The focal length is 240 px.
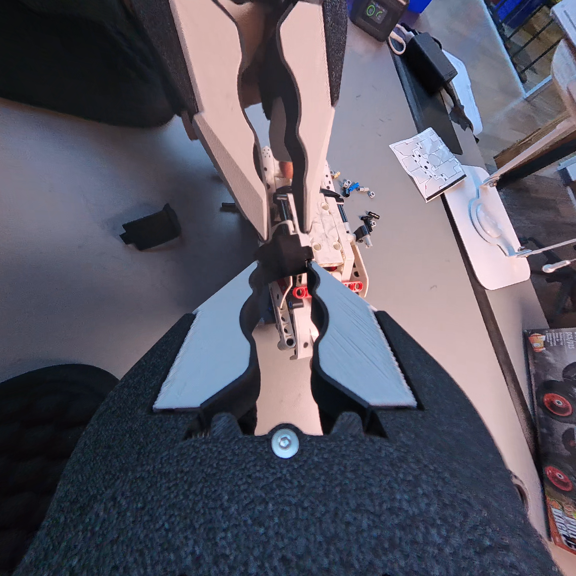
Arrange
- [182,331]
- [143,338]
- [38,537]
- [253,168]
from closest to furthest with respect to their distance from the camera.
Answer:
[38,537] < [182,331] < [253,168] < [143,338]

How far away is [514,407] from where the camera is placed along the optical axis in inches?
13.03

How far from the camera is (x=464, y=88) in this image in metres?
1.106

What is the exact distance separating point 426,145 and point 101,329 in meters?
0.509

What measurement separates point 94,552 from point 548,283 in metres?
2.697

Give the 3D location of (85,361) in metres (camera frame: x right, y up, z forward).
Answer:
(-0.140, -0.051, 0.167)

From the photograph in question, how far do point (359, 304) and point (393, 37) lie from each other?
0.606 meters

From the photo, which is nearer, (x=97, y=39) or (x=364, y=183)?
(x=97, y=39)

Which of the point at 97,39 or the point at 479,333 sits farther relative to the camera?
the point at 479,333

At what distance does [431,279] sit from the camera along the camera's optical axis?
33.1 cm

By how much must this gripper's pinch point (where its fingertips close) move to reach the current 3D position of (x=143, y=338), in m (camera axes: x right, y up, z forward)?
(-0.110, -0.053, 0.031)

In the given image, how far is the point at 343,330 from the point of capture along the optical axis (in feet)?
0.284

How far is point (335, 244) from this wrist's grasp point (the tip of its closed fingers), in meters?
0.041

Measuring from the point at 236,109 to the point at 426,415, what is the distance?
134 millimetres

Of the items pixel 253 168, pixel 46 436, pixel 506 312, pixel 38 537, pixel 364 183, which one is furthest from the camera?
pixel 506 312

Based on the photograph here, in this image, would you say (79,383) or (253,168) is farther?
(79,383)

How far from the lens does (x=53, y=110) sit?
0.199 metres

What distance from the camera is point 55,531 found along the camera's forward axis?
4.3cm

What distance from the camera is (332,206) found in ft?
0.587

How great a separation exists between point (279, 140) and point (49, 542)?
0.178 metres

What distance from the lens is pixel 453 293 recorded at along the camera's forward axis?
0.342 metres

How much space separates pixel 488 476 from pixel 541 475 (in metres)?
0.446

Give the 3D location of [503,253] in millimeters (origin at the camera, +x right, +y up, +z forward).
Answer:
(371, 60, 415)

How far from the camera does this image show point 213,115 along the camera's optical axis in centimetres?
10.5

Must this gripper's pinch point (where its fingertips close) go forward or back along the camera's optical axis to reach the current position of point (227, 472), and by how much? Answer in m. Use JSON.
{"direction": "back", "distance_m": 0.105}

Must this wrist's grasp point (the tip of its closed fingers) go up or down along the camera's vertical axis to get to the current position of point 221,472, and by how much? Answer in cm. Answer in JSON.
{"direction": "down", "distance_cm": 5.0}

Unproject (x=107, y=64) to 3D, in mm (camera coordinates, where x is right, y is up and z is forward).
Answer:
(-154, 191, 207)
